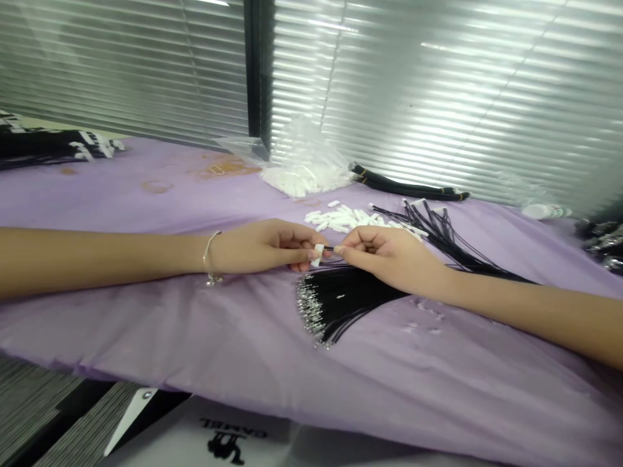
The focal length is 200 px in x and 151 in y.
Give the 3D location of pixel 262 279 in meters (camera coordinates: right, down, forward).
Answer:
(-0.048, 0.060, 0.208)

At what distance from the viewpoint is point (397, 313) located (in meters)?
0.188

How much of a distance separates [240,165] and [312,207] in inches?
11.85

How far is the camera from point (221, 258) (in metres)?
0.172

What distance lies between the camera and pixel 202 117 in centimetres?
60.6

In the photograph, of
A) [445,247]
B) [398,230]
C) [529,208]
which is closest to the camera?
[398,230]

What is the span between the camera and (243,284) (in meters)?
0.198

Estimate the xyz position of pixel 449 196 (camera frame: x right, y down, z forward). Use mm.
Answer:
(369, -130, 519)

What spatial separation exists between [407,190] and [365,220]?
0.269 meters

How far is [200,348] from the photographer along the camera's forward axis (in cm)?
14.4

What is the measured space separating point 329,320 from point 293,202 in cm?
26.8

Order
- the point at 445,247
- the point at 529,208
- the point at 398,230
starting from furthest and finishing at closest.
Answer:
the point at 529,208, the point at 445,247, the point at 398,230

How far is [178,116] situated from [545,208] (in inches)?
41.20

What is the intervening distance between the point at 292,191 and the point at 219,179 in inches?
5.96

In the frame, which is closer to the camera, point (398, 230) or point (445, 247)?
point (398, 230)

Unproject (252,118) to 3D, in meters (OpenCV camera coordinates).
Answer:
(-0.151, -0.394, 0.535)

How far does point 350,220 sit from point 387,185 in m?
0.258

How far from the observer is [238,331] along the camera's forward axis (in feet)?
0.516

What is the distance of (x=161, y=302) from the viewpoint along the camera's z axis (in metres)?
0.173

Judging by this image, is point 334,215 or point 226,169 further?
point 226,169

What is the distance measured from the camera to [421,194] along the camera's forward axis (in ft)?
1.682

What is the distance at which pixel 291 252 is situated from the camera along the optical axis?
0.190m
